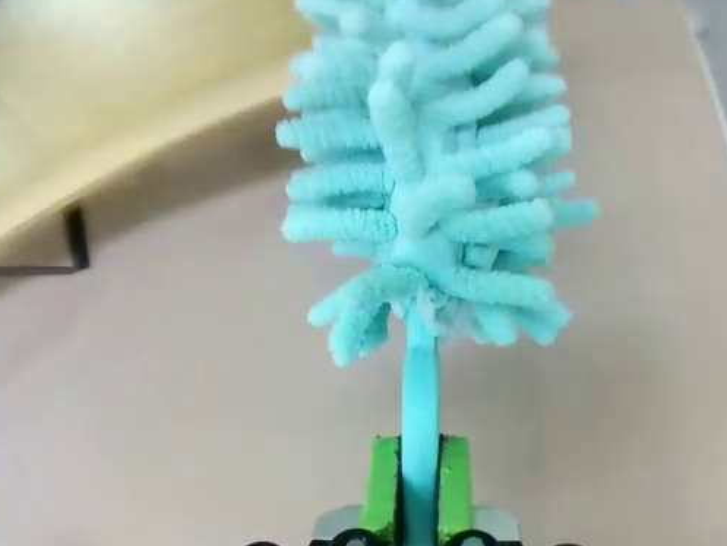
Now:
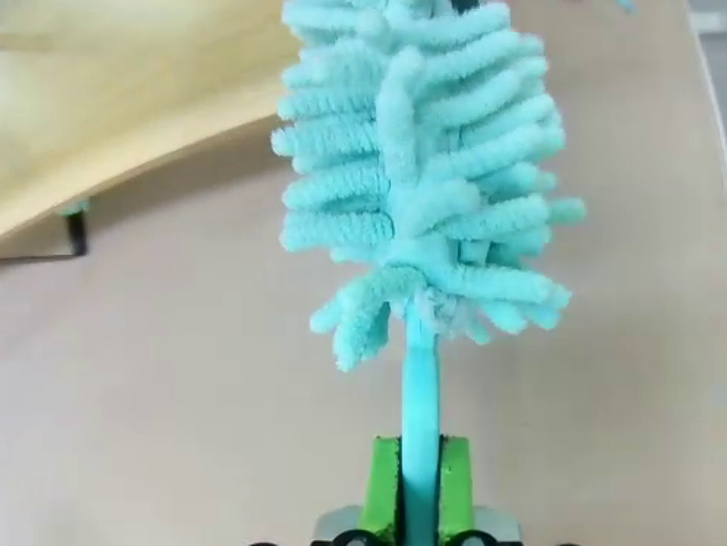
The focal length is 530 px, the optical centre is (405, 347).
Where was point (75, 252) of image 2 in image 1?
[77, 265]
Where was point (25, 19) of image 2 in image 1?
[33, 15]
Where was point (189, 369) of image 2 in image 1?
[202, 379]
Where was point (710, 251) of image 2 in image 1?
[721, 223]
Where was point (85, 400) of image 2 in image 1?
[91, 420]
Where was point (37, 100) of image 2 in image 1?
[48, 92]
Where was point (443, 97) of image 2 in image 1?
moved
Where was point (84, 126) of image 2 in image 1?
[102, 113]
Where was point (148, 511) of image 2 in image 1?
[162, 534]
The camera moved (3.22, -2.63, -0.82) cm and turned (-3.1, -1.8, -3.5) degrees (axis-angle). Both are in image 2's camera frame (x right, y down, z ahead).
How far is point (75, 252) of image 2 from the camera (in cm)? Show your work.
Same point in image 1: (77, 265)
Lens distortion: too large to triangulate
Depth ≈ 44.7 cm
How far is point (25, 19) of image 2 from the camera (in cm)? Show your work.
Same point in image 1: (33, 15)
Lens distortion: too large to triangulate
Depth ≈ 24.5 cm
